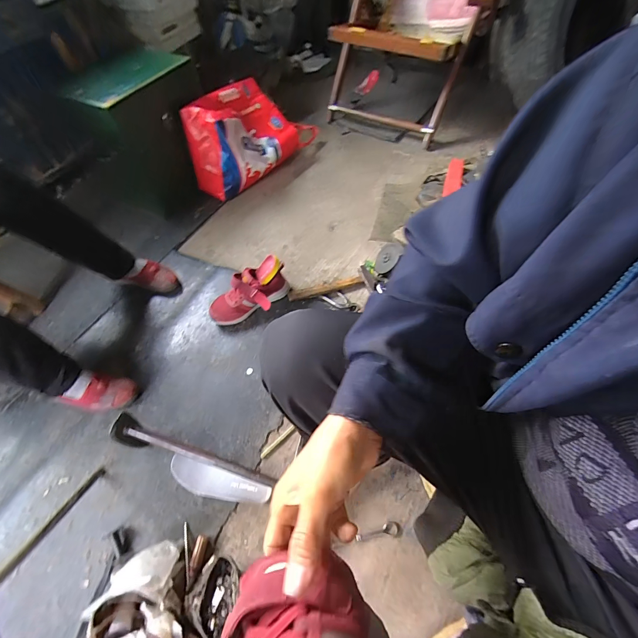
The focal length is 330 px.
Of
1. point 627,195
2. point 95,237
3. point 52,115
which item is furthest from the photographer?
point 52,115

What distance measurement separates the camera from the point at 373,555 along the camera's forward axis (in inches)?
23.54

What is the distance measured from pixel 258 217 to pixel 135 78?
0.454 m

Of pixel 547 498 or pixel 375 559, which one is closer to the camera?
pixel 547 498

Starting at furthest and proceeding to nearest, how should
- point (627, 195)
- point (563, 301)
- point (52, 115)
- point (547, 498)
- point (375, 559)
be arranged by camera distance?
point (52, 115), point (375, 559), point (547, 498), point (563, 301), point (627, 195)

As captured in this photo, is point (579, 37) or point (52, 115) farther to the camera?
point (52, 115)

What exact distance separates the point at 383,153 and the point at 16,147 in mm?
1081

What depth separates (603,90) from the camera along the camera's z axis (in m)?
0.168

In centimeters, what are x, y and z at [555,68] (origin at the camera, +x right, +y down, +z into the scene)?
(59.3, -63.0, 82.9)

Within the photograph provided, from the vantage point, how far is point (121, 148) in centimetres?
87.5

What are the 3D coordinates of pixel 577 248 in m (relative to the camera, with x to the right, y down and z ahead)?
(0.143, -0.039, 0.182)

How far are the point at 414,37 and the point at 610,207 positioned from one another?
0.812m

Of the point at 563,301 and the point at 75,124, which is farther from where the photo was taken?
the point at 75,124

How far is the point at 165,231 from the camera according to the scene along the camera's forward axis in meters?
1.022

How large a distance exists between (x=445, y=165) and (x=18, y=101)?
1217 millimetres

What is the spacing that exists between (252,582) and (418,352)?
23.0 cm

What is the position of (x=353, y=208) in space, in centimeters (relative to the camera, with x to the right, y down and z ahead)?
(10.8, -34.3, 102.3)

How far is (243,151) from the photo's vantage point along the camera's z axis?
0.974 metres

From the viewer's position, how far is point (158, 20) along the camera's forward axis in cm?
94.7

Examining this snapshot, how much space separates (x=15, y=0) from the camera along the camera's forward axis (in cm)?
78.3

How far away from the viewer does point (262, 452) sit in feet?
2.303

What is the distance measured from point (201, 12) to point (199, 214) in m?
0.589

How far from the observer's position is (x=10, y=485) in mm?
659
